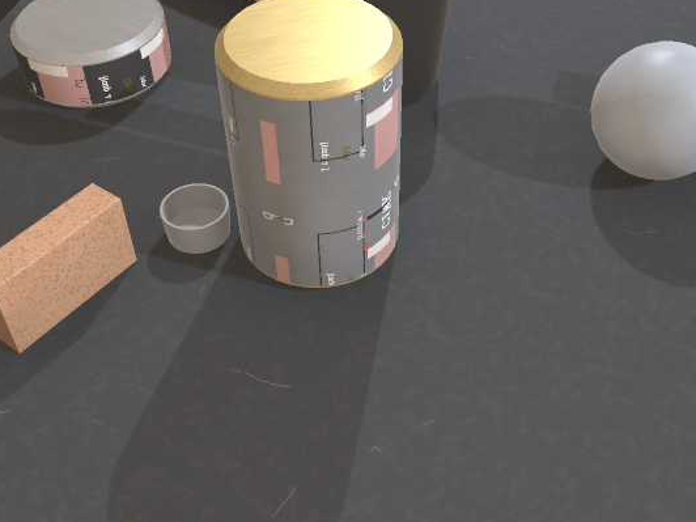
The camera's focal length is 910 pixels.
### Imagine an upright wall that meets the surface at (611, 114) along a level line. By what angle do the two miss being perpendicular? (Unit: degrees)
approximately 75 deg

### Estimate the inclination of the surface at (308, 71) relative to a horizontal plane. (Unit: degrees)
approximately 0 deg

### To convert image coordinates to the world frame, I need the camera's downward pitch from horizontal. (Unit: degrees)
approximately 46 deg

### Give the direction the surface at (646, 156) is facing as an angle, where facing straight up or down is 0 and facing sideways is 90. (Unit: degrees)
approximately 84 deg

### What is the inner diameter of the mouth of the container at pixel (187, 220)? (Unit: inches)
approximately 1.2 inches

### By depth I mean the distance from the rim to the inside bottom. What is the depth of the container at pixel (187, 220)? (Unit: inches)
approximately 0.5 inches

